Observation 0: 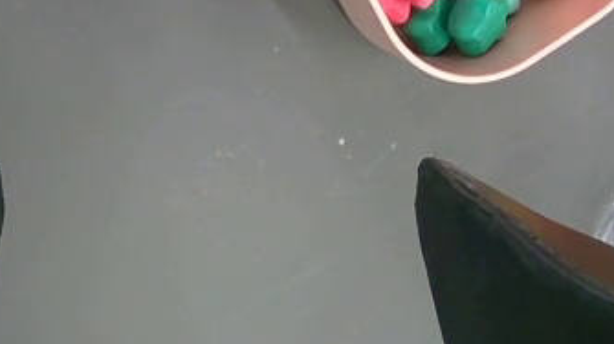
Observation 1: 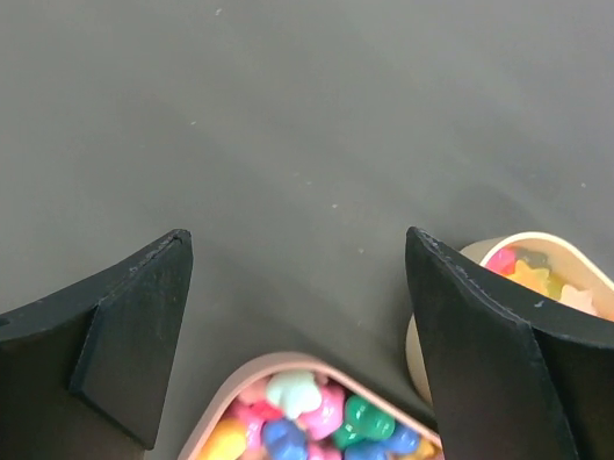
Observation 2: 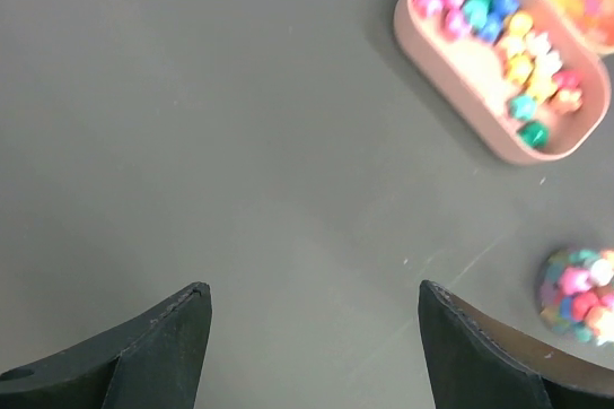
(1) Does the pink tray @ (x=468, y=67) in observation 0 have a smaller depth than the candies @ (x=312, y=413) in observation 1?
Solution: no
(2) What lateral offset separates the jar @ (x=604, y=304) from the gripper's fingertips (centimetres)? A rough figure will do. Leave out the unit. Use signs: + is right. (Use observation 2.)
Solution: 23
